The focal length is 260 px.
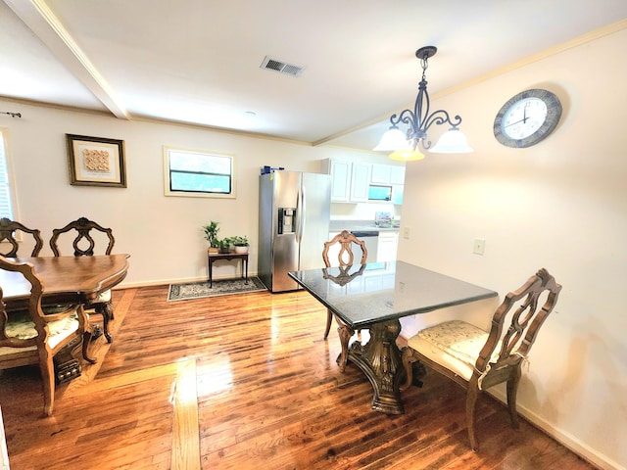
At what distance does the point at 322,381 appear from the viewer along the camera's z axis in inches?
80.4

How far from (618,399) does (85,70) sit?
13.6ft

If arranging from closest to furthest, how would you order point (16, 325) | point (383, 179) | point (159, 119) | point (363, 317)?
point (363, 317), point (16, 325), point (159, 119), point (383, 179)

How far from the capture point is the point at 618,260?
1392mm

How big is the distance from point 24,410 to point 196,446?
46.7 inches

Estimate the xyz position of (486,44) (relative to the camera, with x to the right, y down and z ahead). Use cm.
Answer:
(106, -117, 160)

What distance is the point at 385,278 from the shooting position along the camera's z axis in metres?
2.15

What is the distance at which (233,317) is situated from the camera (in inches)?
118

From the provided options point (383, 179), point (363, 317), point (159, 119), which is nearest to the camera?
point (363, 317)

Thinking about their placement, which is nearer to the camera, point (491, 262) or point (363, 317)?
point (363, 317)

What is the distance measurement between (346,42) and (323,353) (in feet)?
8.02

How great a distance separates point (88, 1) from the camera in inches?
54.5

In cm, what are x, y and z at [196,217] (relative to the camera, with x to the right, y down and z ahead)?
(-181, -26, 401)

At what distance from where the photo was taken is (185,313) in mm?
3049

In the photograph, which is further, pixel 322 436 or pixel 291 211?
pixel 291 211

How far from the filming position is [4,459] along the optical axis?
36.2 inches

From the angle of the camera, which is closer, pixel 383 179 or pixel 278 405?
pixel 278 405

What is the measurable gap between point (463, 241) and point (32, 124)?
4.83 m

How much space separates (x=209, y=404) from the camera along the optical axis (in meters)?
1.77

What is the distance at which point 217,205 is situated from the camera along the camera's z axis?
4.11 metres

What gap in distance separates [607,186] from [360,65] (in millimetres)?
1681

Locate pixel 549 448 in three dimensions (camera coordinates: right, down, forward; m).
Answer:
(1.42, 1.29, 1.57)

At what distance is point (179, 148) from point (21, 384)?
9.92 feet
